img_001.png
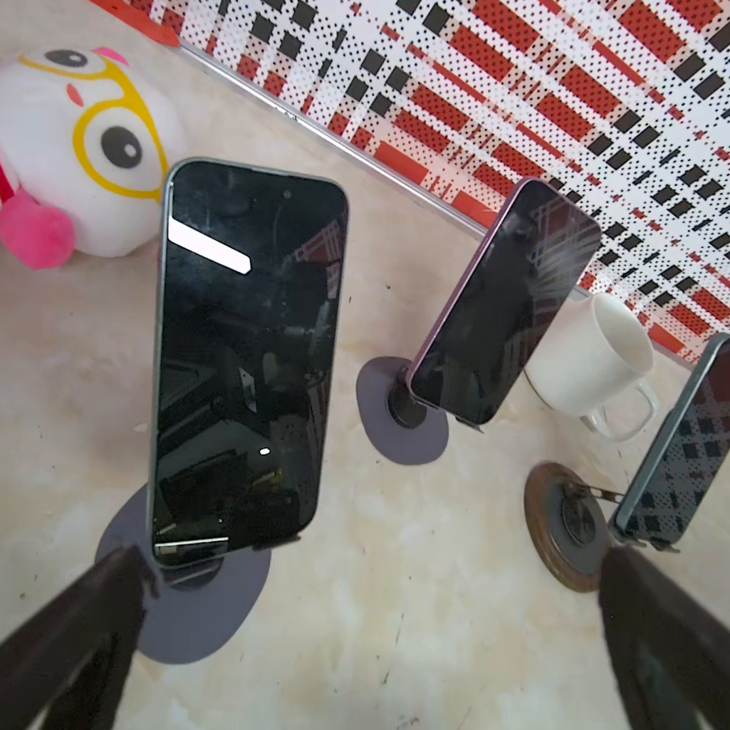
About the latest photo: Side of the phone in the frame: left.
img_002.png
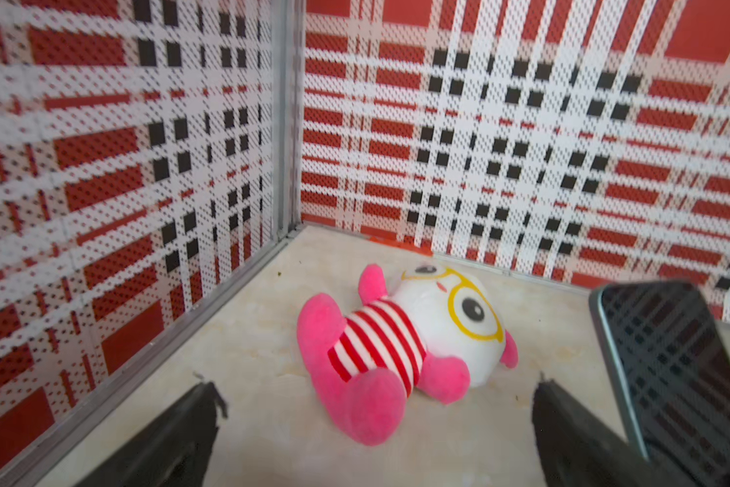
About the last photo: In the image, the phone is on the right.
